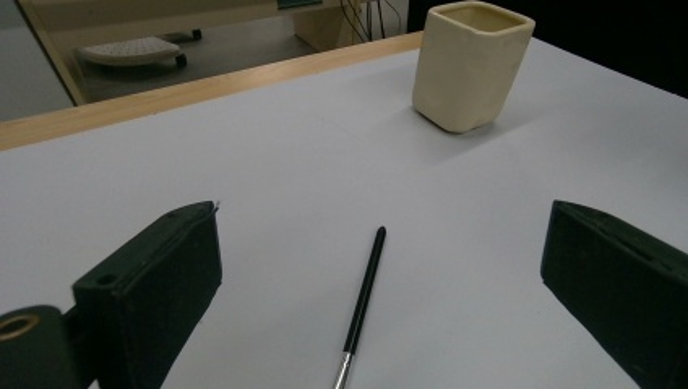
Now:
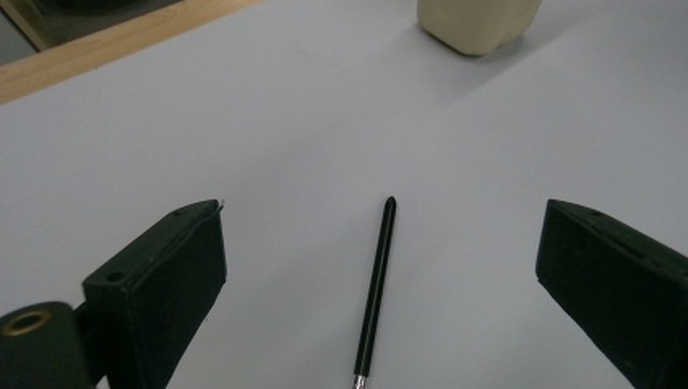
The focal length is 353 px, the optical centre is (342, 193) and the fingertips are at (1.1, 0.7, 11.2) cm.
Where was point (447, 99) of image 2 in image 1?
[432, 161]
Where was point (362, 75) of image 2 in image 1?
[365, 139]
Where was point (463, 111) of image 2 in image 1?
[444, 171]
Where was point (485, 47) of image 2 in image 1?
[464, 126]
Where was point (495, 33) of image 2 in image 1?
[470, 115]
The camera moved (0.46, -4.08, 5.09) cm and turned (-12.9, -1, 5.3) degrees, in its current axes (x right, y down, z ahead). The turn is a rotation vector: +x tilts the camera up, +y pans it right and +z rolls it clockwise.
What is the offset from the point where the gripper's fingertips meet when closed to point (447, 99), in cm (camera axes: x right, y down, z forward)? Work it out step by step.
Same point in image 1: (432, 161)
Lens distortion: small
Corrected for the turn = (432, 161) rotated by (12.9, 1, -5.3) degrees = (436, 68)
Disparity in y = 68 - 99 = -31 px
Pixels from centre = 68 - 193 = -125 px
Depth = (focal length * move down - pixels from centre * move ahead) / disparity = (353 * (-4.08) - (-125) * 5.09) / (-31) = (-1440.24 - (-636.25)) / (-31) = -803.99 / (-31) = 25.9 cm
Right of the camera = (x - centre x) * depth / focal length = (447 - 342) * 25.9 / 353 = 7.7 cm
Down from the camera = (y - centre y) * depth / focal length = (99 - 193) * 25.9 / 353 = -6.9 cm
Offset = (right, down, depth) - fingertips = (7.7, -6.9, 25.9) - (1.1, 0.7, 11.2) = (6.6, -7.6, 14.7) cm
Would the fingertips close on that exact spot? no
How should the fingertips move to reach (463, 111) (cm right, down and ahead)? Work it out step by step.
Same point in image 1: (444, 171)
Lens distortion: small
Corrected for the turn = (444, 171) rotated by (12.9, 1, -5.3) degrees = (449, 78)
Disparity in y = 78 - 111 = -33 px
Pixels from centre = 78 - 193 = -115 px
Depth = (focal length * move down - pixels from centre * move ahead) / disparity = (353 * (-4.08) - (-115) * 5.09) / (-33) = (-1440.24 - (-585.35)) / (-33) = -854.89 / (-33) = 25.9 cm
Right of the camera = (x - centre x) * depth / focal length = (463 - 342) * 25.9 / 353 = 8.9 cm
Down from the camera = (y - centre y) * depth / focal length = (111 - 193) * 25.9 / 353 = -6.0 cm
Offset = (right, down, depth) - fingertips = (8.9, -6.0, 25.9) - (1.1, 0.7, 11.2) = (7.8, -6.7, 14.7) cm
Would the fingertips close on that exact spot? no
